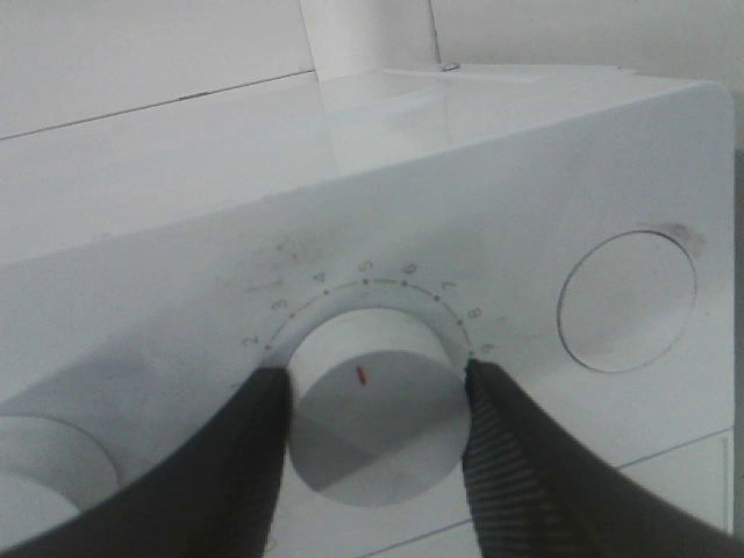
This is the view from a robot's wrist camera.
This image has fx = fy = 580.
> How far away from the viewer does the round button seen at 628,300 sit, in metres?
0.132 m
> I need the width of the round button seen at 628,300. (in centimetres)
3.5 cm
